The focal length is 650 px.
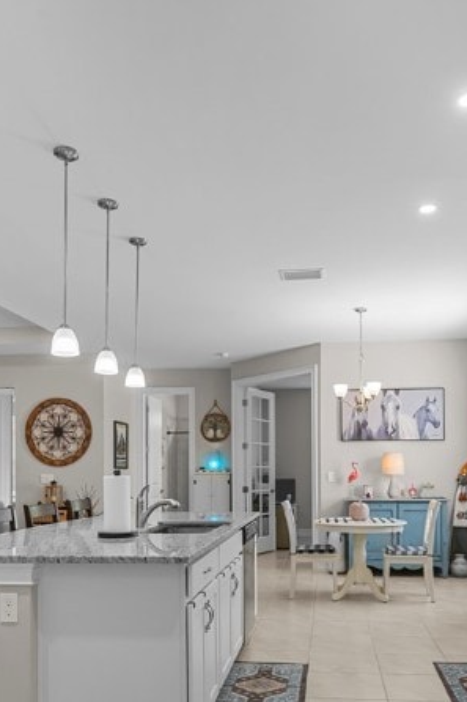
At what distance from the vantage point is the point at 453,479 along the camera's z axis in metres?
7.22

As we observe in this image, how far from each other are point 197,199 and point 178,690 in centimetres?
256

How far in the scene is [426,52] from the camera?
249cm

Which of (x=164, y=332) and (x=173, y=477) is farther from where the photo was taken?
(x=173, y=477)

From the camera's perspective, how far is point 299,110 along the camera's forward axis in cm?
289

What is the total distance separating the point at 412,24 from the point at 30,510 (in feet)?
19.9

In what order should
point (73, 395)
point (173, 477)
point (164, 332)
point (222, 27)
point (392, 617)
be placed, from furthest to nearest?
1. point (173, 477)
2. point (73, 395)
3. point (164, 332)
4. point (392, 617)
5. point (222, 27)

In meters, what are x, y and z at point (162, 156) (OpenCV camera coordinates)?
(-0.33, -0.91, 3.30)

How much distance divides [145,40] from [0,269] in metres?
3.01

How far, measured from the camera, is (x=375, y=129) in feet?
9.94

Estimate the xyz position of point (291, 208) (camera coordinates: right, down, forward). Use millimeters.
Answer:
(342, -802, 3895)

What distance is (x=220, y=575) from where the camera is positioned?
3.22 metres

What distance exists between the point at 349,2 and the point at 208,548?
80.8 inches

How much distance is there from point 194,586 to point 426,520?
423 centimetres

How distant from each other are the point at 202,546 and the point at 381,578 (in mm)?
4643

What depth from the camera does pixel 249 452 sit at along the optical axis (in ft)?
28.7

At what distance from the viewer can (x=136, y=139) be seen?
3.13 metres

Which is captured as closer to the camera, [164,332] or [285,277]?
[285,277]

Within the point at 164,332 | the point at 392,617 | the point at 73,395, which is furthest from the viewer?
the point at 73,395

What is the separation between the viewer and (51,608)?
2522 millimetres

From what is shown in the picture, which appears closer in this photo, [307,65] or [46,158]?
[307,65]

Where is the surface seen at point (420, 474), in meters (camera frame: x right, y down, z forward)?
(2.18, 1.44, 7.30)

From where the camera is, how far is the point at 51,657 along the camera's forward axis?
8.16 feet
